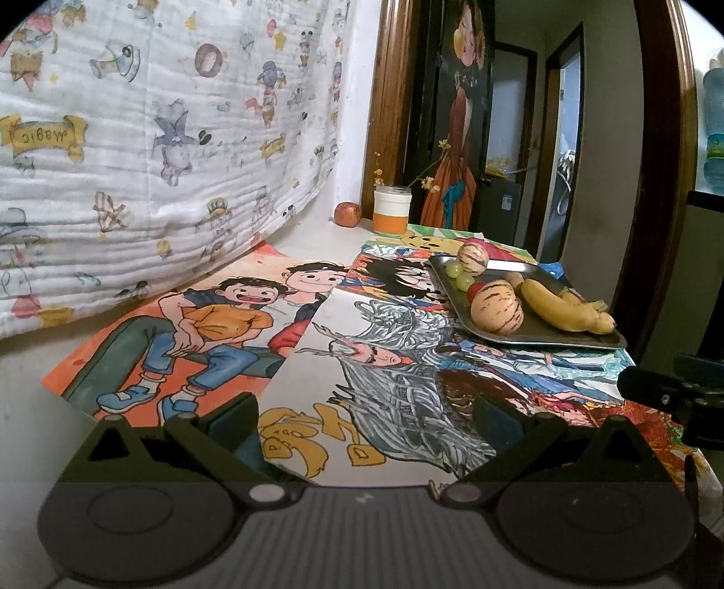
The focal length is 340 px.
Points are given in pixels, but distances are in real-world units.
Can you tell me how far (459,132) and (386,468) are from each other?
4.520 feet

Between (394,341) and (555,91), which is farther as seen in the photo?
(555,91)

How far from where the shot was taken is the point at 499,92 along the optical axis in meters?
2.094

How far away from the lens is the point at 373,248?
58.9cm

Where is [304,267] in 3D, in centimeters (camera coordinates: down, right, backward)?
(-6.3, -8.3, -45.1)

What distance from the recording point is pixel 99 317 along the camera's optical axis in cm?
20.5

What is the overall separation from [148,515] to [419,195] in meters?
1.148

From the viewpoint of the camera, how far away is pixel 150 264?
0.233 metres

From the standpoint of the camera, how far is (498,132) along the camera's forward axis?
2227mm

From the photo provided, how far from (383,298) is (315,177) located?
1.008ft

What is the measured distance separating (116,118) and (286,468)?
0.812 ft

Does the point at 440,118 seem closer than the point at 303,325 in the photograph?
No

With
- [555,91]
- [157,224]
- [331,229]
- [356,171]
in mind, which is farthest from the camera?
[555,91]

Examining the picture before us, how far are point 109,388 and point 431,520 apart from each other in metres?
0.206

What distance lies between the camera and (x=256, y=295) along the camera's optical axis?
1.119ft

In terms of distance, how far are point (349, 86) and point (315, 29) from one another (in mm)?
358

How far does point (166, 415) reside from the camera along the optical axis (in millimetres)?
157

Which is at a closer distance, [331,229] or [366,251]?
[366,251]

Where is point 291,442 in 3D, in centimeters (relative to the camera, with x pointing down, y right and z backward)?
(6.2, -3.6, -15.1)

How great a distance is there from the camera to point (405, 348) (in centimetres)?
27.3

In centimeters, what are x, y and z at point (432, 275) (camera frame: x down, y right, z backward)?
(-5.7, 9.9, -48.8)

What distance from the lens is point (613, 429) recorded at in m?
0.068

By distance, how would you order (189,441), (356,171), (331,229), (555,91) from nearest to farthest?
(189,441), (331,229), (356,171), (555,91)
